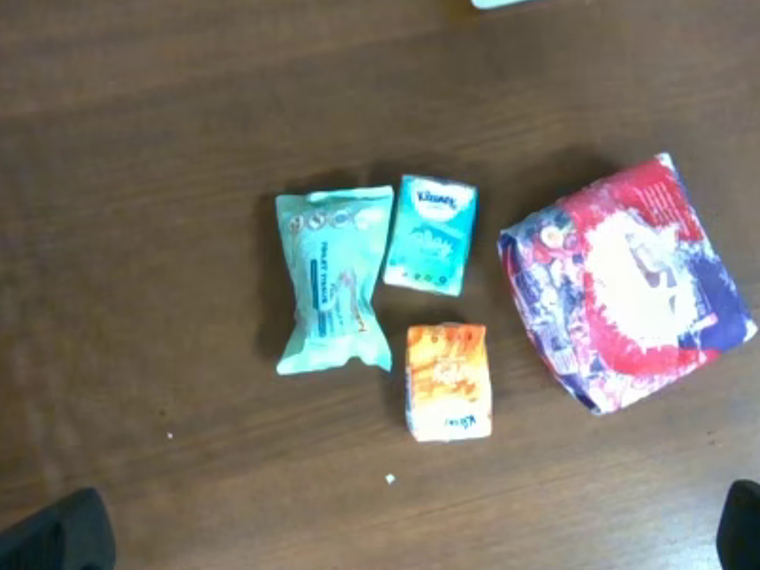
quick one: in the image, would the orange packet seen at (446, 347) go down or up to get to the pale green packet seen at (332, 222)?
Up.
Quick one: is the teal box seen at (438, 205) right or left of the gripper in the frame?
Right.
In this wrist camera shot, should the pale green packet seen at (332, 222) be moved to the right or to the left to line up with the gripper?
Right.
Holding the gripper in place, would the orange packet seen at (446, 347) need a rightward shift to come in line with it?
No.
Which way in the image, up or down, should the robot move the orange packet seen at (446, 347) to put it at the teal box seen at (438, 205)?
Up.
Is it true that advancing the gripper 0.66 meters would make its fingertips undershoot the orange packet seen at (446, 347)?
No.
